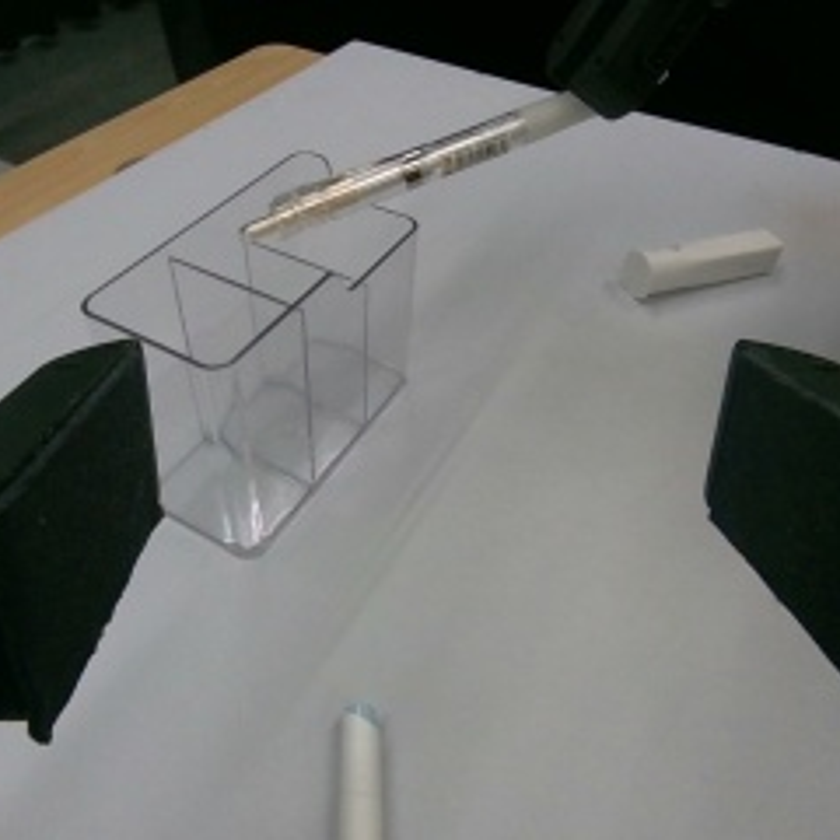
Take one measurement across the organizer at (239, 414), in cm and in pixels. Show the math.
Actual size ≈ 11.4 cm
Opposite edges: (190, 224), (348, 450)
Apparent size = √((348 - 190)² + (450 - 224)²) = 276 px
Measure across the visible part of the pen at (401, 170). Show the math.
Actual size ≈ 11.6 cm
Opposite edges: (247, 228), (582, 104)
Apparent size = √((582 - 247)² + (228 - 104)²) = 357 px
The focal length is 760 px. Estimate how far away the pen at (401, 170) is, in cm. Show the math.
Depth = focal length · actual size / apparent size = 760 · 11.6 / 357 = 24.7 cm
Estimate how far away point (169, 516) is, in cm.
30.9
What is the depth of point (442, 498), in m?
0.320
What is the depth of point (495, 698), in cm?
25.9
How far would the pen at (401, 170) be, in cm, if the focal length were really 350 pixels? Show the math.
Depth = focal length · actual size / apparent size = 350 · 11.6 / 357 = 11.4 cm
